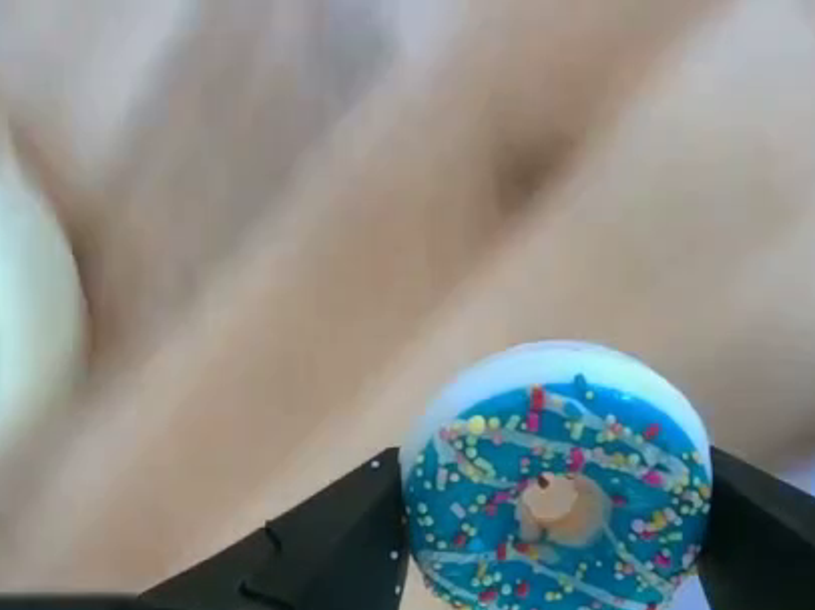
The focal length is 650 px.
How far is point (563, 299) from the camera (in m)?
0.153
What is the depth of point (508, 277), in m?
0.151
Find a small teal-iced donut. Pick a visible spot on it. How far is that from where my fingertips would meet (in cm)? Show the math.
Where the fingertips would meet: pixel (554, 479), depth ≈ 11.0 cm
Small teal-iced donut: pixel (559, 472), depth ≈ 8.7 cm
Ahead = object depth − fingertip depth = 8.7 − 11.0 = -2.3 cm
Right of the fingertips ≈ -0.1 cm
Down from the fingertips ≈ -0.5 cm
Distance = √(ahead² + right² + down²) = √((-2.3)² + (-0.1)² + (-0.5)²) = 2.4 cm
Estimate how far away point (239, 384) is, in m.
0.163
